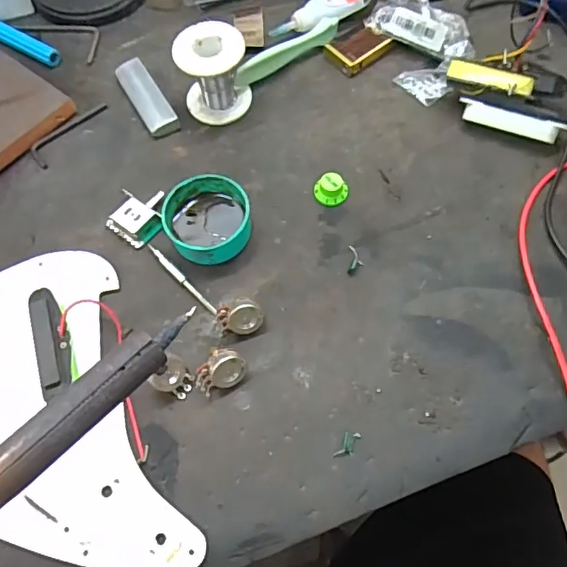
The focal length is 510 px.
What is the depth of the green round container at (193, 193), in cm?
37.1
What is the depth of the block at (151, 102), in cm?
43.0
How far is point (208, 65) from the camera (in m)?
0.382
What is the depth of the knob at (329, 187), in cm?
38.4
